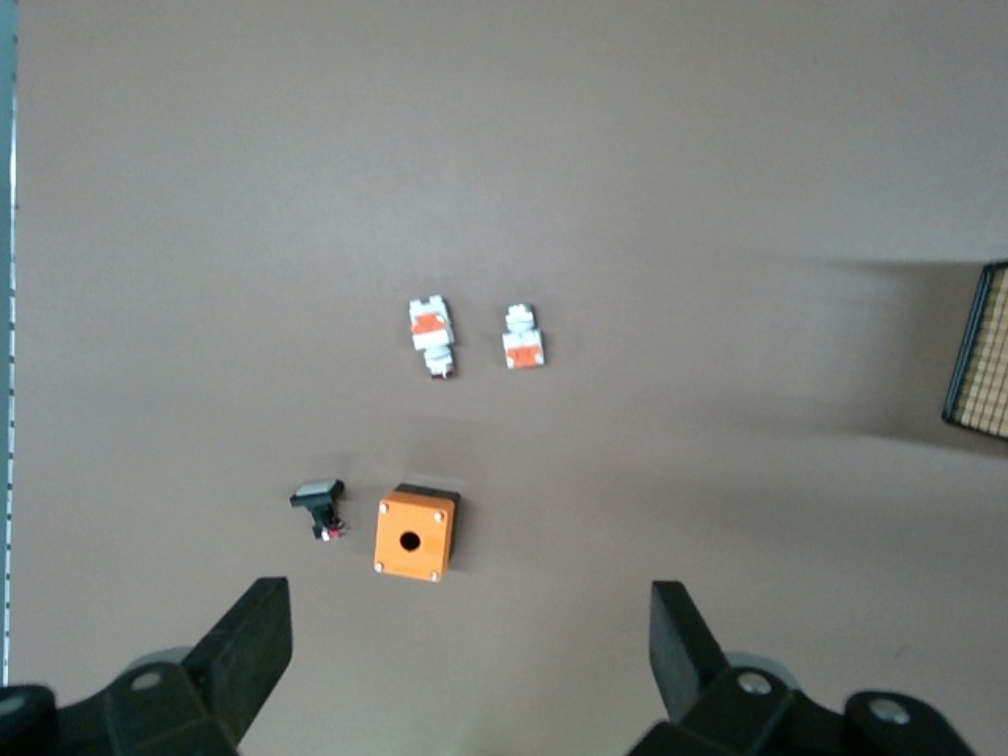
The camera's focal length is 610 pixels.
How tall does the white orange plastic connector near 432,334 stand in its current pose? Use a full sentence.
The white orange plastic connector near 432,334 stands 2.7 cm high.
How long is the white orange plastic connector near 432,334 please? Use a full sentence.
At its longest, the white orange plastic connector near 432,334 measures roughly 8.3 cm.
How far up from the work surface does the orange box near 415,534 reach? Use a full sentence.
The orange box near 415,534 rises 6.2 cm from the work surface.
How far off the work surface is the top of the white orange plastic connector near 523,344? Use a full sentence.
The top of the white orange plastic connector near 523,344 is 2.9 cm above the work surface.
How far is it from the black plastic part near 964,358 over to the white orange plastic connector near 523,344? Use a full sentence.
The white orange plastic connector near 523,344 lies at a distance from the black plastic part near 964,358 of about 42.8 cm.
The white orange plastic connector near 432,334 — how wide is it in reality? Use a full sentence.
The real width of the white orange plastic connector near 432,334 is roughly 4.1 cm.
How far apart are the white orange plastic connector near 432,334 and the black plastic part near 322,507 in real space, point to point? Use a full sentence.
The actual distance between the white orange plastic connector near 432,334 and the black plastic part near 322,507 is close to 23.1 cm.
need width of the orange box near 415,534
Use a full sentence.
The breadth of the orange box near 415,534 is about 7.7 cm.
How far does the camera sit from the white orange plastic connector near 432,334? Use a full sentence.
From the lens, the white orange plastic connector near 432,334 is about 63.1 cm away.
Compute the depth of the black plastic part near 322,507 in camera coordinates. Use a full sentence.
The estimated depth of the black plastic part near 322,507 from the camera is 67.3 cm.
